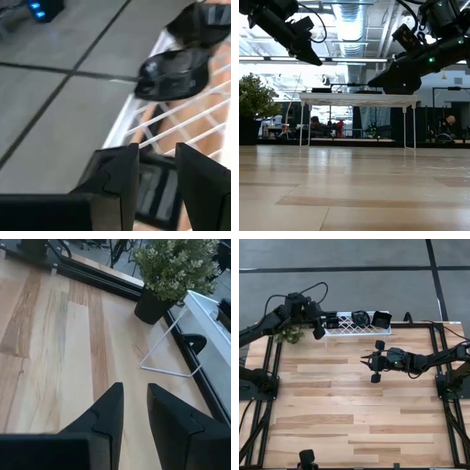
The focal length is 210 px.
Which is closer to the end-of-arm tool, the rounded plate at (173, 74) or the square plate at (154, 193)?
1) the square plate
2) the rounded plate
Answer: 1) the square plate
